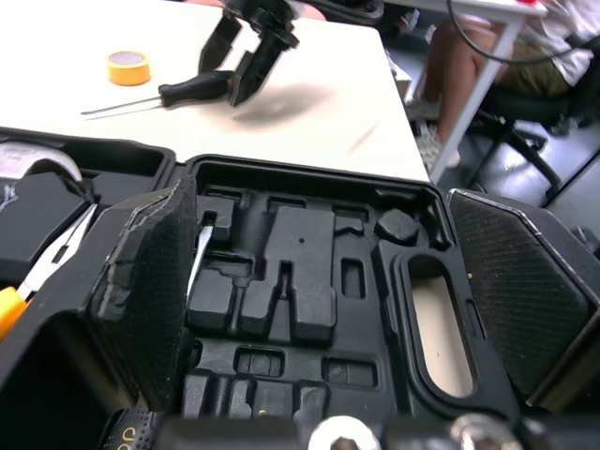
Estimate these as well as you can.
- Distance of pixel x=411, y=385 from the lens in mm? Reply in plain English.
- About 176 mm from the camera.
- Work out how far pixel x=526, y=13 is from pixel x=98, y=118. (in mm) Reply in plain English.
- Estimated: 1086 mm.
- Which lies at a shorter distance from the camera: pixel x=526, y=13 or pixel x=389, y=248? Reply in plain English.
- It's pixel x=389, y=248.
